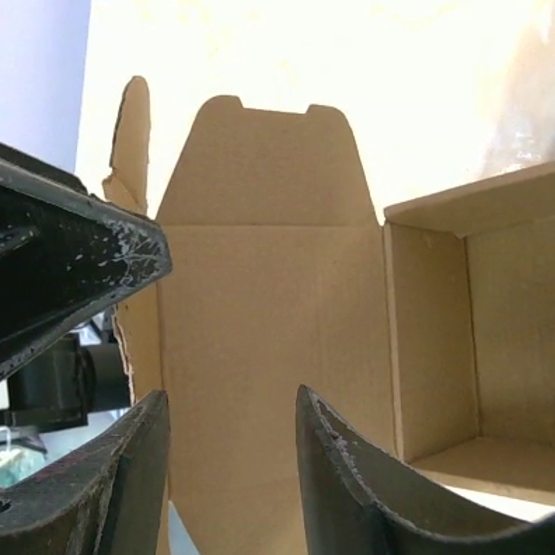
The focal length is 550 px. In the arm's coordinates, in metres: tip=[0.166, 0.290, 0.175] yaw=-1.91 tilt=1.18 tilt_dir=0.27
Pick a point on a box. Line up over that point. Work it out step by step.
Box: pixel (501, 334)
Going straight down, the gripper lands at: (232, 400)
Gap right in the image ≈ -0.012 m (measured parallel to the ground, though from here the point appears right of the landing spot)
Gap up in the image ≈ 0.016 m
Image right, in the arm's axes = (cos(yaw), sin(yaw)) = (cos(-1.91), sin(-1.91)) = (-0.333, -0.943)
Image up, in the arm's axes = (-sin(yaw), cos(yaw)) = (0.943, -0.333)
Move = gap right × image right + gap up × image up = -0.012 × (-0.333, -0.943) + 0.016 × (0.943, -0.333) = (0.019, 0.006) m
New position = tip + move = (0.166, 0.290) + (0.019, 0.006) = (0.185, 0.296) m
Distance to move = √(0.019² + 0.006²) = 0.01992 m
Already lined up (within 0.02 m)? 0.01992 < 0.02, so yes
